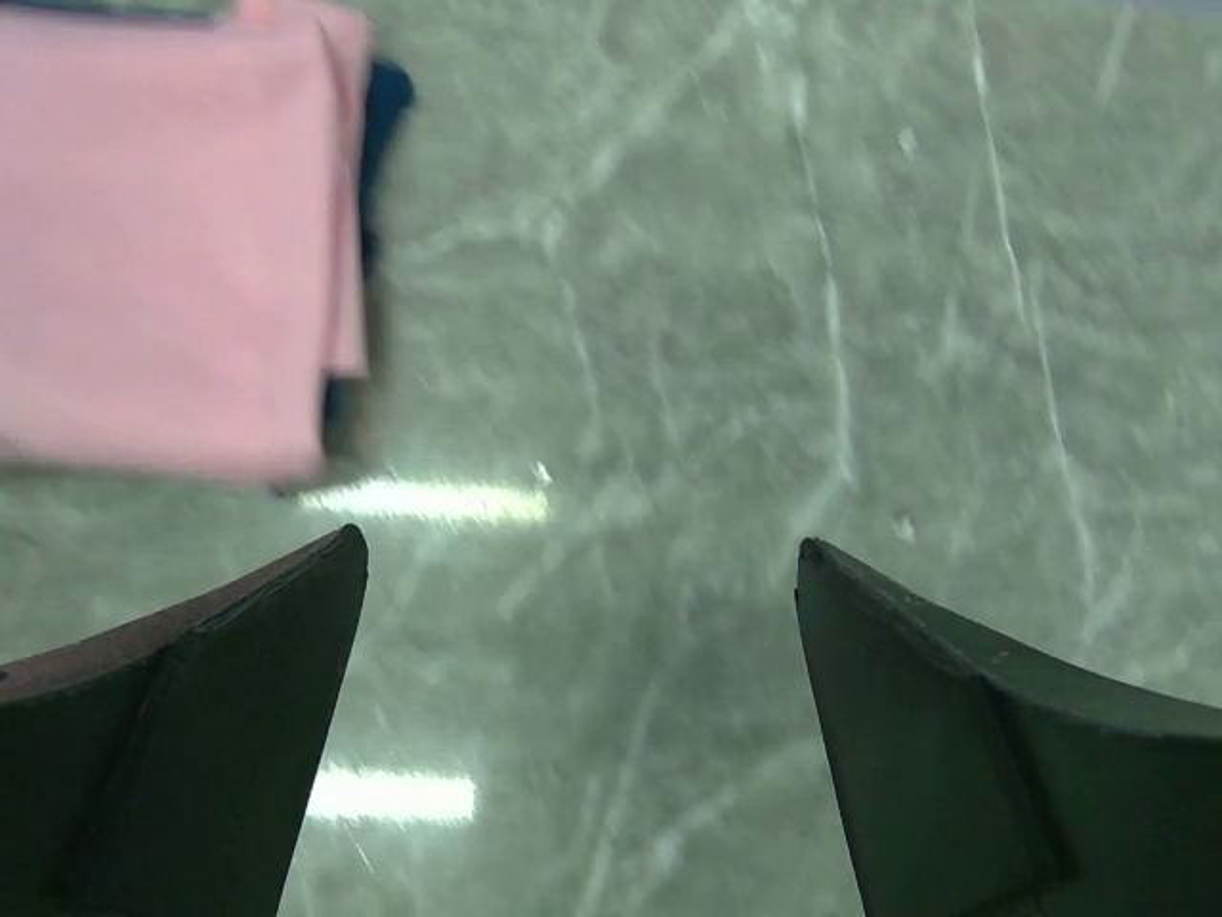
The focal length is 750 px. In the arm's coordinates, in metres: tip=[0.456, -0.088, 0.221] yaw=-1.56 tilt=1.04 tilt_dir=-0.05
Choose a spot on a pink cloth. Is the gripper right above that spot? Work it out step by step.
Pink cloth: pixel (180, 258)
Going straight down, the gripper lands at: (555, 568)
Error right in the image ≈ -0.153 m
Error up in the image ≈ 0.119 m
Image right, in the arm's axes = (cos(yaw), sin(yaw)) = (cos(-1.56), sin(-1.56)) = (0.011, -1.000)
Image up, in the arm's axes = (-sin(yaw), cos(yaw)) = (1.000, 0.011)
Move = error right × image right + error up × image up = -0.153 × (0.011, -1.000) + 0.119 × (1.000, 0.011) = (0.117, 0.154) m
Target = tip + move = (0.456, -0.088) + (0.117, 0.154) = (0.573, 0.066) m
Distance to move = √(0.117² + 0.154²) = 0.193 m
Lined up (within 0.02 m)? 0.193 ≥ 0.02, so no
